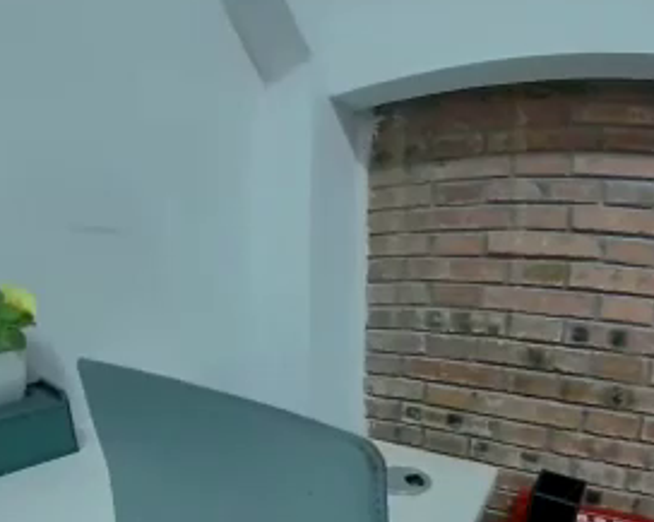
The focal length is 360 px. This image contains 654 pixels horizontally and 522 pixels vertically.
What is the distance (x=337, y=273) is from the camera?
88.2 cm

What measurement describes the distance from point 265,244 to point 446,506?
2.272 ft

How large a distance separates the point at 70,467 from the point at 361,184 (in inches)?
34.01

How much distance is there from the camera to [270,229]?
2.828 ft

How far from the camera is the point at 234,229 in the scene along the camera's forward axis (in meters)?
0.833

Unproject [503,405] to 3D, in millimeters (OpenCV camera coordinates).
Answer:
(399, 307, 705)

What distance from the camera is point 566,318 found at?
2.185ft

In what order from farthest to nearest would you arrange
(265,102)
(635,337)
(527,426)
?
(265,102) > (527,426) > (635,337)

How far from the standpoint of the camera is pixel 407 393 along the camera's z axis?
33.30 inches

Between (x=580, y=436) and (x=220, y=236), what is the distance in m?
0.895

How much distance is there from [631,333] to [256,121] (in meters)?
0.956

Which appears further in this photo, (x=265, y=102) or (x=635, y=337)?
(x=265, y=102)

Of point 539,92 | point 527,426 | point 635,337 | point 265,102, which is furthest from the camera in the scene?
point 265,102

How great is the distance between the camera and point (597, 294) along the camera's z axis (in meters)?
0.638

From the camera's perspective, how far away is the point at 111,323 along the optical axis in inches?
23.62

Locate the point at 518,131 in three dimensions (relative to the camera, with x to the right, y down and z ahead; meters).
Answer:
(0.417, -0.319, 0.788)

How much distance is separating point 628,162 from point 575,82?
22.0 cm

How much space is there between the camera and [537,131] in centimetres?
76.3

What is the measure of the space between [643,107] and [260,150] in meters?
0.855

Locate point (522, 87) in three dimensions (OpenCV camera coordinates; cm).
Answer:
(43.1, -43.1, 79.5)

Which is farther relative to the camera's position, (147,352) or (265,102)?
(265,102)

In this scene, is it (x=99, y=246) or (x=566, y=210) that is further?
(x=566, y=210)

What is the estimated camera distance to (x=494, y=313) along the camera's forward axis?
75.6 centimetres
